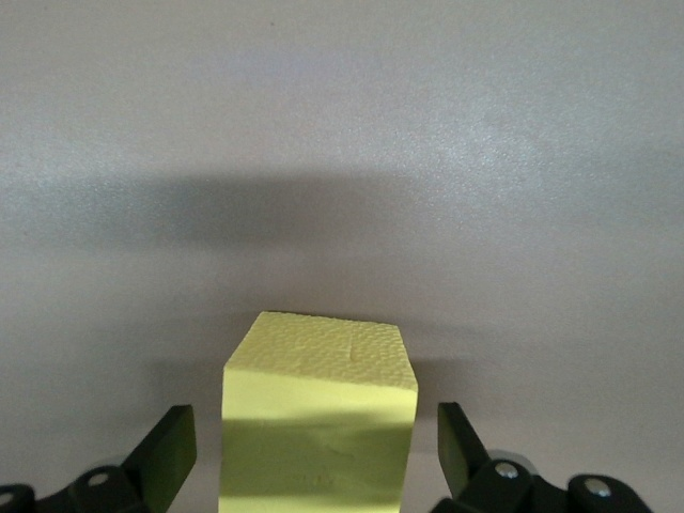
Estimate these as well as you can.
(1) Please tell me whether the spot at pixel (289, 399) or the spot at pixel (550, 216) is farther from the camera.
Solution: spot at pixel (550, 216)
(2) Let me know the depth of the spot at pixel (42, 407). Answer in inches. Digits only.
Solution: 8
(3) The spot at pixel (351, 389) from the spot at pixel (42, 407), distance? Answer in inches. Digits only.
Solution: 6
(4) So how far away from us is the spot at pixel (351, 389) in this picture? Answer in inches. Digits only.
Solution: 5
(5) How far does the spot at pixel (587, 212) lie from the point of view of this shot? Answer in inches. Digits only.
Solution: 7
(6) What is the distance between the spot at pixel (403, 288) and the spot at pixel (289, 399), measured point to point? Answer in inches. Digits only.
Solution: 3
(7) please estimate depth for the spot at pixel (403, 288)
Answer in inches. Digits only.
Solution: 7
